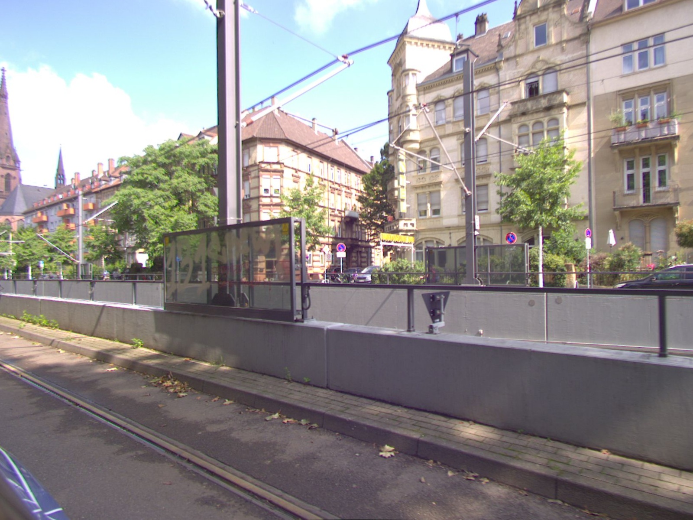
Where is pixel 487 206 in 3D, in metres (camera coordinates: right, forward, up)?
(10.36, 31.40, 3.83)

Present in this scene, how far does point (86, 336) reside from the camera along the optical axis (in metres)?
8.93

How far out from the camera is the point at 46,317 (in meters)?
10.6

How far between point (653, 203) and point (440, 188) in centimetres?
1448

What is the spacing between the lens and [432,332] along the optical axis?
41.7 ft

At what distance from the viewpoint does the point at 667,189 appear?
79.7ft

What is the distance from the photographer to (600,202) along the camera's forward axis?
26.4 m

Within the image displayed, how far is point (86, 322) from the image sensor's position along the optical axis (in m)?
9.00

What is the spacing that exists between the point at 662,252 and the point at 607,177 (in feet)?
18.7

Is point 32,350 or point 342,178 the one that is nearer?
point 32,350

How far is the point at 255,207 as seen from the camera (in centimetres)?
4887

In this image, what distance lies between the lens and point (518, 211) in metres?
19.6

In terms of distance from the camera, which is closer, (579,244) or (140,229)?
(579,244)

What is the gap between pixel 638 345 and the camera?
9.37 meters

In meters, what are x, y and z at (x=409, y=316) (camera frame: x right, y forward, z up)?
(1.95, 13.22, -1.69)

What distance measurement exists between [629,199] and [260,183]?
1372 inches

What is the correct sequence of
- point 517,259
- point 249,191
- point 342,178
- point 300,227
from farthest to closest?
point 342,178 → point 249,191 → point 517,259 → point 300,227

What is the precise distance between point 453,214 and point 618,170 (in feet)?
36.6

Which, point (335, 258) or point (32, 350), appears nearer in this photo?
point (32, 350)

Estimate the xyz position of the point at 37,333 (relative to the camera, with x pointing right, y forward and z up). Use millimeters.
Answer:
(-6788, 9753, -1583)

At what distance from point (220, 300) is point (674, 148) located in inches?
1092

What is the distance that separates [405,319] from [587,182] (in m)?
20.0

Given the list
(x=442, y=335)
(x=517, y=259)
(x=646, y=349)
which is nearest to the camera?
(x=646, y=349)
